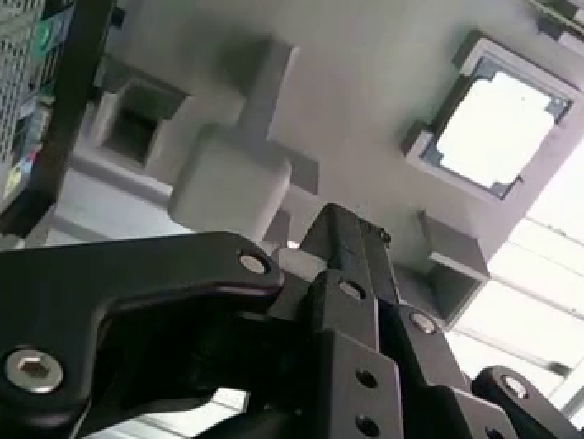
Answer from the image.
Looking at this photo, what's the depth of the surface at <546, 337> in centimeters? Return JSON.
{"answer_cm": 38.0}
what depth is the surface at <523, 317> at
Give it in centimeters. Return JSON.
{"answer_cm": 37.4}
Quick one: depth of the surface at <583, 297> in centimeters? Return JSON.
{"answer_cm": 36.6}
